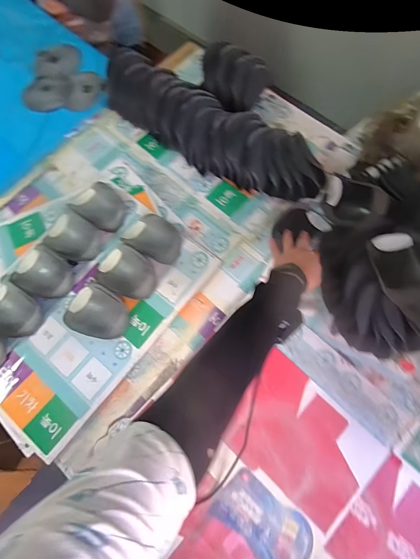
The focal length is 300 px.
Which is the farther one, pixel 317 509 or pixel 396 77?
pixel 396 77

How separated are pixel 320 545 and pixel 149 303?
1.809ft

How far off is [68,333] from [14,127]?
0.66 metres

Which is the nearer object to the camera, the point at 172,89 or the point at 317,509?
the point at 317,509

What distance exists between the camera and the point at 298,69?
204.0cm

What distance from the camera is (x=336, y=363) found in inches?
24.35

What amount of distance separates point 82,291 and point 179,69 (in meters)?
0.77

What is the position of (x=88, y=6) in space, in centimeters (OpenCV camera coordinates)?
(-44.3, -99.7, 110.0)

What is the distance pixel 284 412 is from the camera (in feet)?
1.96

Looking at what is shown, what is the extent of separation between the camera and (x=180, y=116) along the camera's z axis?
0.72 meters

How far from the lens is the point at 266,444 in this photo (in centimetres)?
58.4

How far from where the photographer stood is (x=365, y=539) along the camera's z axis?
0.53 meters

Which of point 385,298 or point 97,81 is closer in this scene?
point 385,298

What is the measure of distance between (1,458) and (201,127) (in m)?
0.98

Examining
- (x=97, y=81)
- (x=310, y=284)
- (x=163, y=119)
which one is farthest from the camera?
(x=97, y=81)

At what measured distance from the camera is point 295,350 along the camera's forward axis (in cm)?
62.6

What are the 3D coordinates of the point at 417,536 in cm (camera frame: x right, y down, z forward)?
(36.7, 45.5, 53.3)

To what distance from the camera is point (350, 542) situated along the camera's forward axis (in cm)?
53.1

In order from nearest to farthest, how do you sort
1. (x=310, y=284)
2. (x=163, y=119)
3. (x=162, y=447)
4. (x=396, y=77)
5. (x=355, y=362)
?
(x=162, y=447) → (x=310, y=284) → (x=355, y=362) → (x=163, y=119) → (x=396, y=77)

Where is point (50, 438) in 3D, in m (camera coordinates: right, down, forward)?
(-0.319, 0.319, 0.603)

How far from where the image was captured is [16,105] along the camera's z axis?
2.993ft

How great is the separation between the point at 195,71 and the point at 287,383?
97.0 centimetres

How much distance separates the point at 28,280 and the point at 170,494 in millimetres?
627
